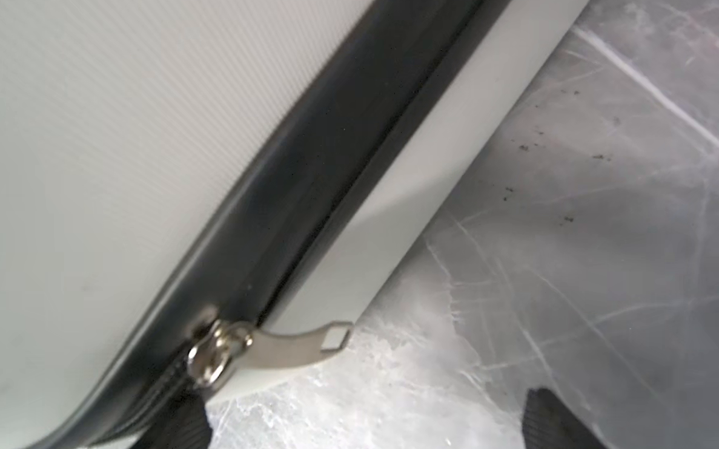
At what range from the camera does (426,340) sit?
177 millimetres

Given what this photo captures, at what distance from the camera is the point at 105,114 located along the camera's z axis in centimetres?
5.3

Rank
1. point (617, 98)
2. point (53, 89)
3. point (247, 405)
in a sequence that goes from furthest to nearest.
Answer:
point (247, 405)
point (617, 98)
point (53, 89)

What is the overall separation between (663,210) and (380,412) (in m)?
0.13

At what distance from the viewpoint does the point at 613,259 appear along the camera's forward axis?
15.4 cm

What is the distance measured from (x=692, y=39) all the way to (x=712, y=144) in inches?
1.69

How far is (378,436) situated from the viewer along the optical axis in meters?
0.18

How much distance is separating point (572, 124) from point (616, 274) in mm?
59

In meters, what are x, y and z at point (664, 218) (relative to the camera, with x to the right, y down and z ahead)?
(0.112, -0.003, 0.150)

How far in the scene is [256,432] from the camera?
0.662ft

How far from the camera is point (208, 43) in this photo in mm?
55

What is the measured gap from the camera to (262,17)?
5.7 centimetres

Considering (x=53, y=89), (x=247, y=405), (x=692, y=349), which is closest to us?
(x=53, y=89)

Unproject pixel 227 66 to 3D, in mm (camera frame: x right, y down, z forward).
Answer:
(-20, -22, 58)

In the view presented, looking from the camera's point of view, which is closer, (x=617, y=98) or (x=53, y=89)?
(x=53, y=89)

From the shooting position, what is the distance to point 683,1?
16.0 cm

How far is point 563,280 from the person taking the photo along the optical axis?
0.524ft

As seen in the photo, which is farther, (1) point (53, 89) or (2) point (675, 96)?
(2) point (675, 96)

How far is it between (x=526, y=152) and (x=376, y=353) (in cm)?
10.5

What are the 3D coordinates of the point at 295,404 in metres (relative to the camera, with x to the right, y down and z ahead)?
(-0.029, 0.076, 0.196)

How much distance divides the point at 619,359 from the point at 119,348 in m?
0.15

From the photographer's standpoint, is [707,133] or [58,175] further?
[707,133]

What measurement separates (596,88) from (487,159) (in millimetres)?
52
